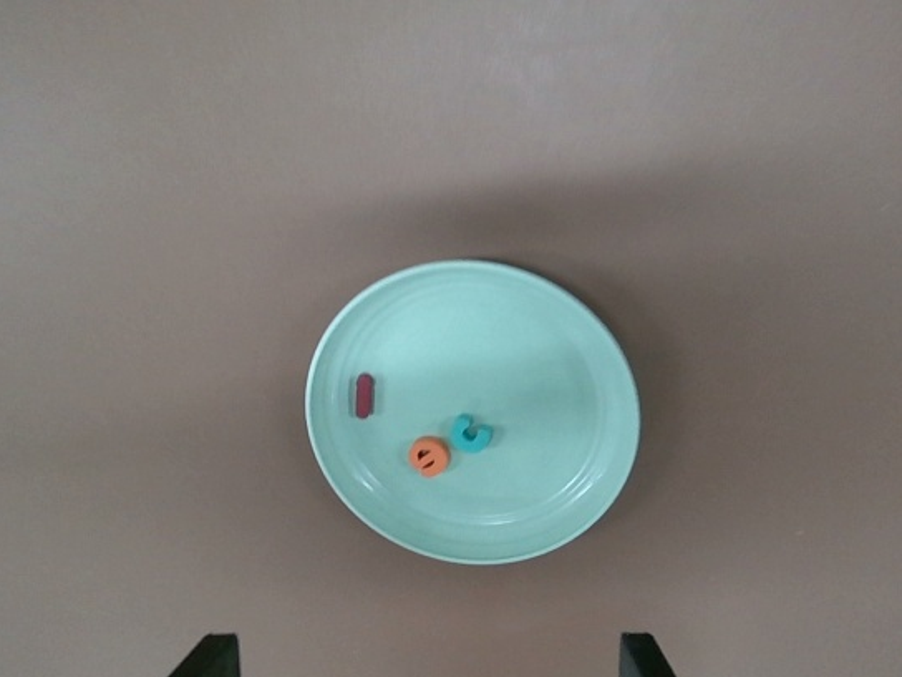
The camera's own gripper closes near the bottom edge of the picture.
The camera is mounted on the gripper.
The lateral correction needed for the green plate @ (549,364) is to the right.
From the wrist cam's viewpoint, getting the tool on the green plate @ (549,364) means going up.
